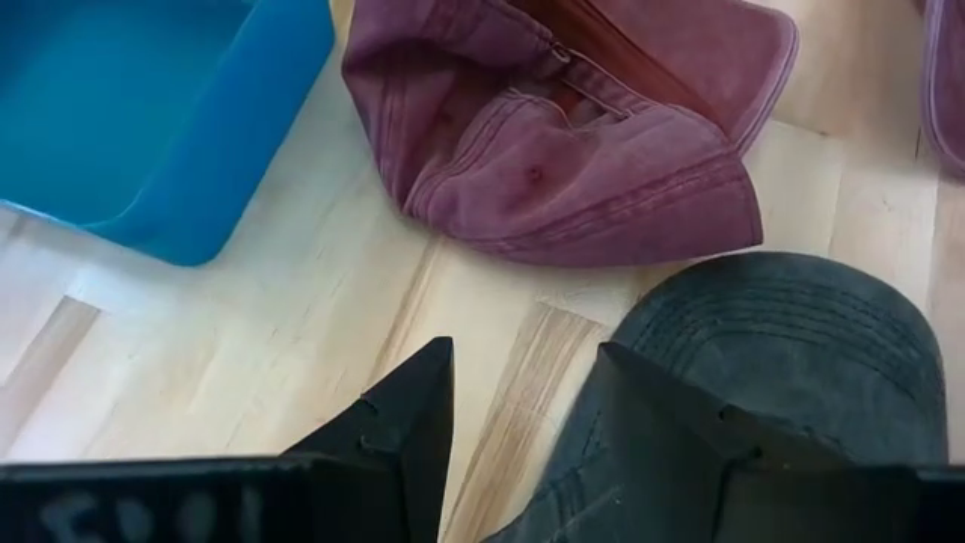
Is the hat located at (943, 82) less than 50 cm from the gripper's fingertips?
=> yes
Is the maroon cap located at (564, 113) less than 8 cm from the gripper's fingertips?
=> no
